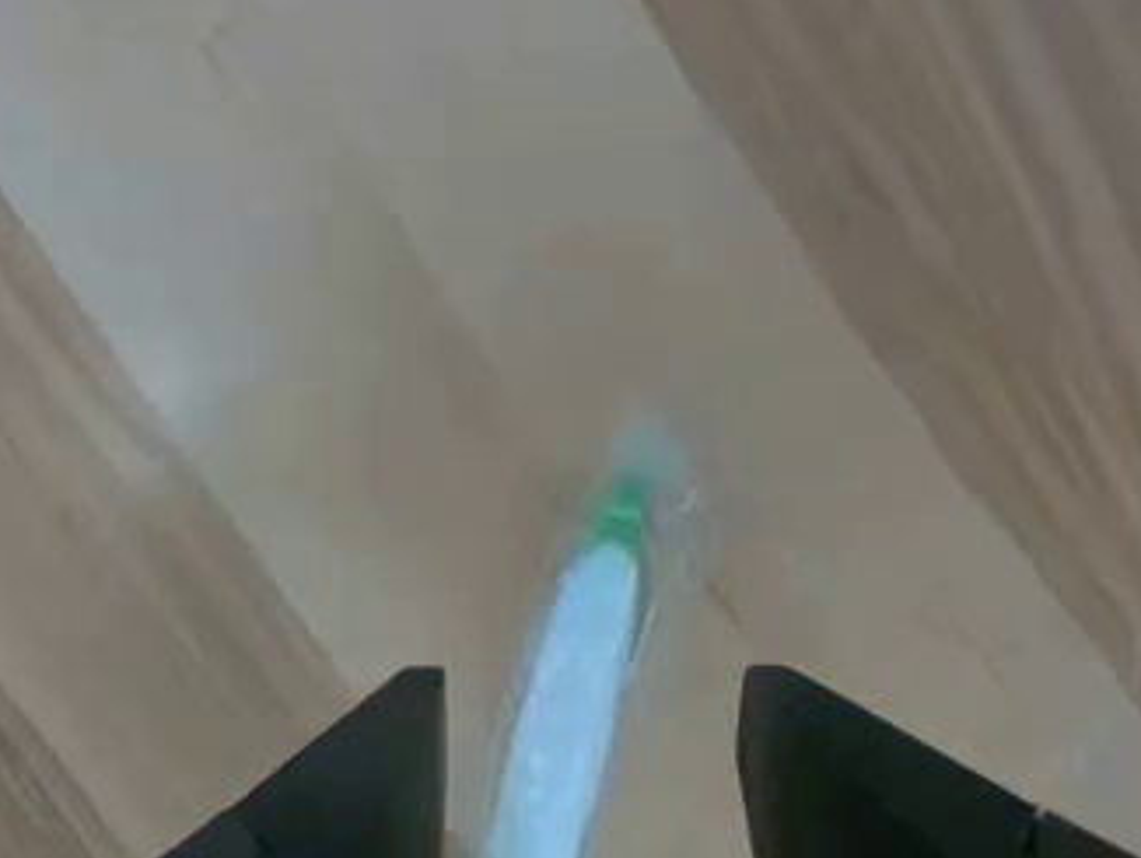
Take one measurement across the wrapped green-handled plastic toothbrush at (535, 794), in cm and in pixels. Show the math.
Actual span ≈ 1.5 cm
Edge pixels: (499, 786), (594, 809)
Apparent span = sqrt((594 - 499)^2 + (809 - 786)^2) = 98 px
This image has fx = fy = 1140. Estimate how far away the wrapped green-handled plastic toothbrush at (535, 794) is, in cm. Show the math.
Depth = focal length * actual span / apparent span = 1140 * 1.5 / 98 = 17.4 cm
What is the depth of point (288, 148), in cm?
15.6
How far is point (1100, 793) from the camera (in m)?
0.177
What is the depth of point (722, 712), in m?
0.173
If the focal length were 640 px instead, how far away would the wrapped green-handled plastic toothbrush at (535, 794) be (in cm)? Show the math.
Depth = focal length * actual span / apparent span = 640 * 1.5 / 98 = 9.8 cm
